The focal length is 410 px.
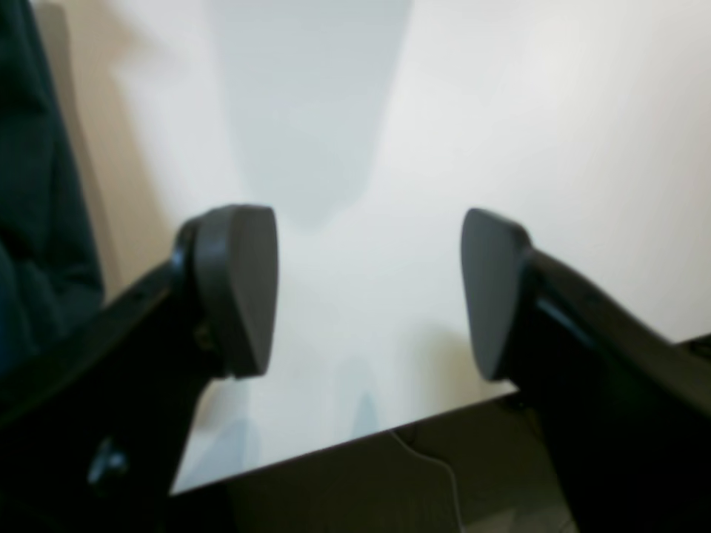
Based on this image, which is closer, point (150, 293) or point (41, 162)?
point (150, 293)

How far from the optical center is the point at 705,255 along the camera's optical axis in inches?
9.33

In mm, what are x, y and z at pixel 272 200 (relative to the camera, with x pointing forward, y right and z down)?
(193, -39, -31)

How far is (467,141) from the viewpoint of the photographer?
0.216m

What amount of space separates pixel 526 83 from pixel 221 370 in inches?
8.90

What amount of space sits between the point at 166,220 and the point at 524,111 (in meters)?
0.196

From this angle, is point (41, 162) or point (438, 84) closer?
point (41, 162)

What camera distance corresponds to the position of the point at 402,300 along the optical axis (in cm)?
19.8

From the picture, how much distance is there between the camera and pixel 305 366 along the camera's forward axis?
0.185m

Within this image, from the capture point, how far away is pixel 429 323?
0.199 metres

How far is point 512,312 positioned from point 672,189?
0.231m

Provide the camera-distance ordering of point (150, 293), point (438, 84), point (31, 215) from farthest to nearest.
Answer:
point (438, 84), point (31, 215), point (150, 293)

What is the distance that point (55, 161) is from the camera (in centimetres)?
17.2

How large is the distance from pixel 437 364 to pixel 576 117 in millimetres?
165

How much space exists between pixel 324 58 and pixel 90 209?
131 millimetres

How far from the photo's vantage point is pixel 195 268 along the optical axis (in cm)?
8.1

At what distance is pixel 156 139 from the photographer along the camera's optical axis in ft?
0.615

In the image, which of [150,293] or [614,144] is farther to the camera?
[614,144]

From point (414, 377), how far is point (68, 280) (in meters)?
0.155

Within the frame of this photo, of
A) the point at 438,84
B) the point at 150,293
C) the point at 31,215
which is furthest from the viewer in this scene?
the point at 438,84

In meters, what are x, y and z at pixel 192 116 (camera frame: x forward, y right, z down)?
(0.192, -0.076, -0.070)

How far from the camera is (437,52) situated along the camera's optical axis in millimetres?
220

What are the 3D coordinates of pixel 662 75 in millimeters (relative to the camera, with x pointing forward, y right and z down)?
(249, 195, -121)
